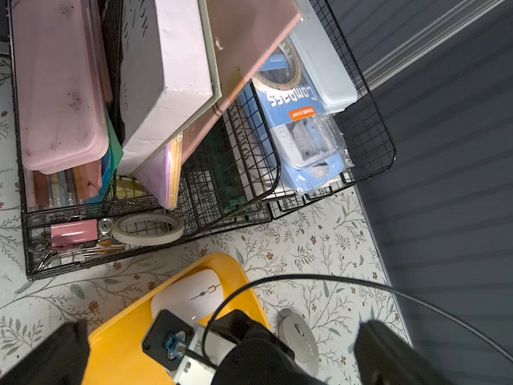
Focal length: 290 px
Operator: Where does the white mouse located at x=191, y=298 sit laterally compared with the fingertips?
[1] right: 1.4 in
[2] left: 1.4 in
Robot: [2] left: 1.4 in
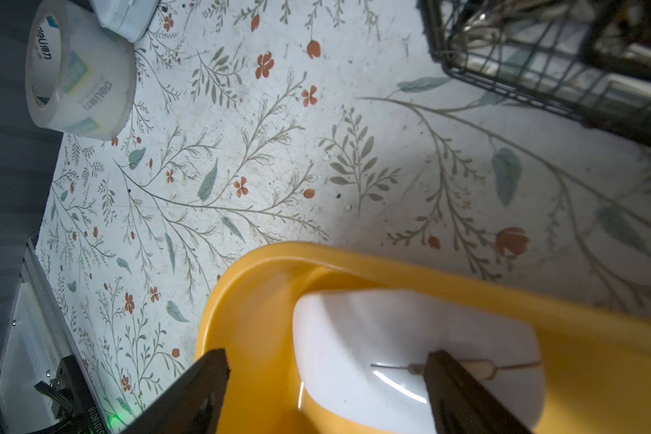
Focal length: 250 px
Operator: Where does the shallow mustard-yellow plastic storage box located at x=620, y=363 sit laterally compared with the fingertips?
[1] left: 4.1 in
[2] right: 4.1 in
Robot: [2] right: 4.1 in
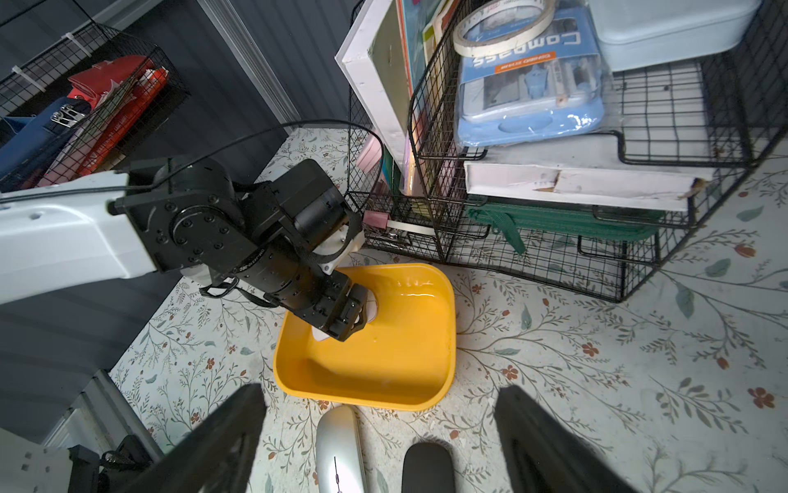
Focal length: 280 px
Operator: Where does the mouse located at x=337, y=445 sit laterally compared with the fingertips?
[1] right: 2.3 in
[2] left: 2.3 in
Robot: [2] left: 2.3 in
